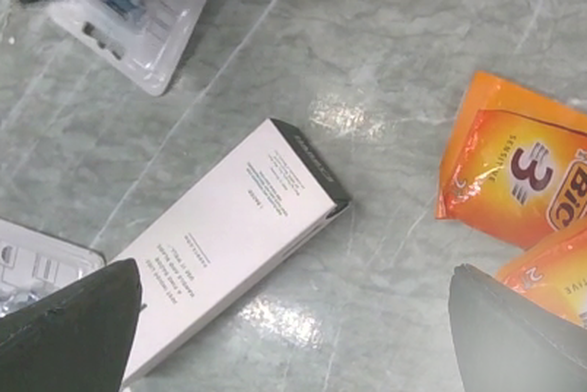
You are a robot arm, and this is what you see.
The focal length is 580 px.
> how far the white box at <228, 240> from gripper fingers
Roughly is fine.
6 inches
